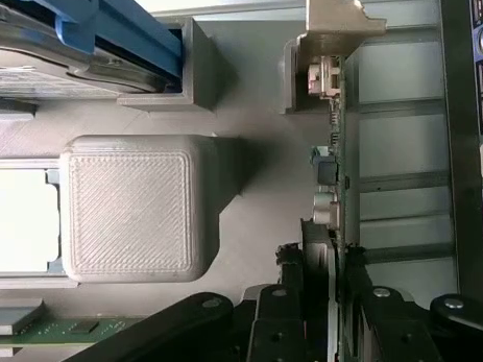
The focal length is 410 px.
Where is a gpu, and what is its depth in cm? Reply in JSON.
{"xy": [329, 165], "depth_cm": 15.0}
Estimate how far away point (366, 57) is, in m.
0.222
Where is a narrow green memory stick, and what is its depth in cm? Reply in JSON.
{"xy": [27, 331], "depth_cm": 19.9}
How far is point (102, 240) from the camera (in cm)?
7.8
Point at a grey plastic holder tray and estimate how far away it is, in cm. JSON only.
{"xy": [246, 201], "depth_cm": 21.9}
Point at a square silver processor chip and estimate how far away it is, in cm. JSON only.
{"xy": [10, 221], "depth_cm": 20.1}
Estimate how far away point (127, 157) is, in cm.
7.8
